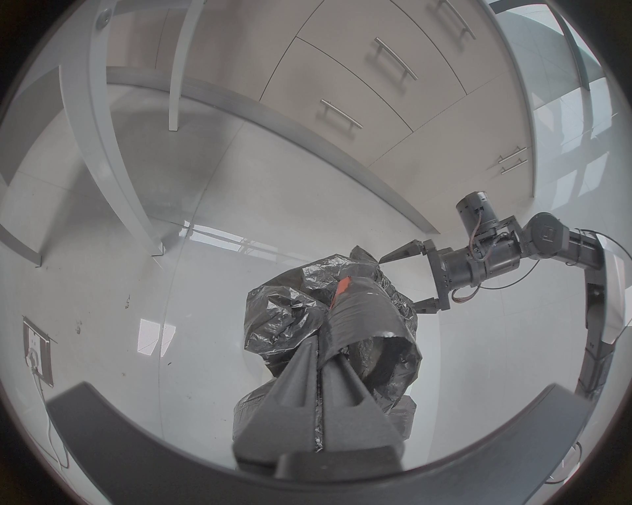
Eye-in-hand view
Q: Say the depth of the point at <380, 167>. (Unit: centimetres) Round it. Write numbers in words.
A: sixty-one centimetres
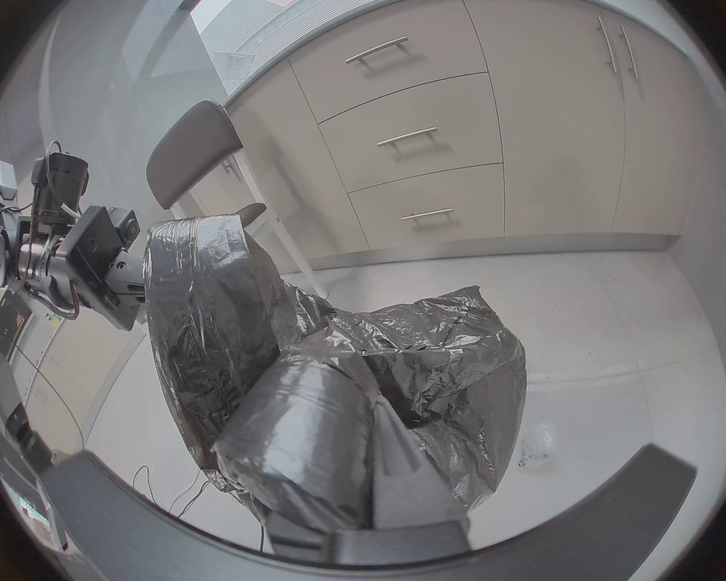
Q: Say the depth of the point at <403, 140>. (Unit: centimetres) Round it. Write numbers in words.
A: forty-four centimetres
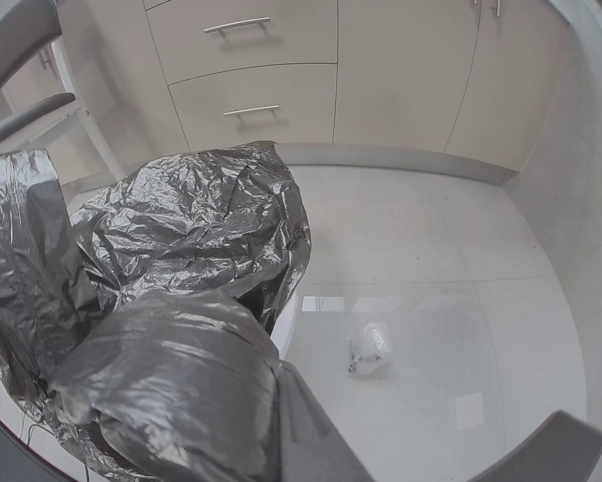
Q: Say the depth of the point at <318, 226>. (Unit: centimetres) Round it. Write numbers in words.
A: fifty-three centimetres
